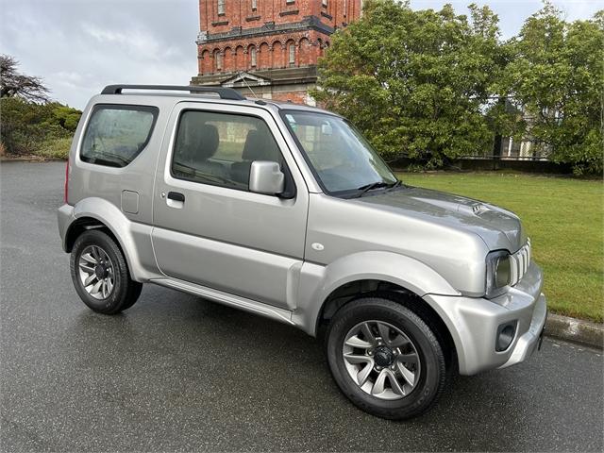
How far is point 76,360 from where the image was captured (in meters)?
3.61

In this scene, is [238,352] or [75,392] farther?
[238,352]

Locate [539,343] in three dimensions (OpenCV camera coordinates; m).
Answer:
(1.60, 0.79, 3.16)

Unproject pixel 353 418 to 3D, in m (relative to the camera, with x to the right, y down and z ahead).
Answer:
(0.32, 1.21, 2.96)

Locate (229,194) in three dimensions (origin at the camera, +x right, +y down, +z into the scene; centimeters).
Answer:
(-53, -23, 348)

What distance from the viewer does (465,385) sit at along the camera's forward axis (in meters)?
3.40

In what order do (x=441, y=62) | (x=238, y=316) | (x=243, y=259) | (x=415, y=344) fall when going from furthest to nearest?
(x=441, y=62)
(x=238, y=316)
(x=243, y=259)
(x=415, y=344)

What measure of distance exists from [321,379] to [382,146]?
2095cm

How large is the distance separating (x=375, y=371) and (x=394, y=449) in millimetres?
512

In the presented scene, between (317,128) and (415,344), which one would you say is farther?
(317,128)

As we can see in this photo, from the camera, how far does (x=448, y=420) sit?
297cm

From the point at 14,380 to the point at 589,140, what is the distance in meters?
22.3

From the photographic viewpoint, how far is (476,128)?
2286 cm

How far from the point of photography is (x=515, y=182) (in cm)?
1809

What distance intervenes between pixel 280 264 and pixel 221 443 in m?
1.19

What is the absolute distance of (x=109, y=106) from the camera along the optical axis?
4375 millimetres

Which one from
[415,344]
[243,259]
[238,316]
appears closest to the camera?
[415,344]

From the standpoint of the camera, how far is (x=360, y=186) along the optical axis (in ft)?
11.7

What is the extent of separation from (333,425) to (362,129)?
2288 cm

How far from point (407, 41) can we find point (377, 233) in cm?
2384

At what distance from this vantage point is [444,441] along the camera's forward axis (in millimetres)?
2770

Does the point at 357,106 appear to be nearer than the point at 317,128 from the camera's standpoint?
No

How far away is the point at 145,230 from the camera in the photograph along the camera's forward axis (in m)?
3.96
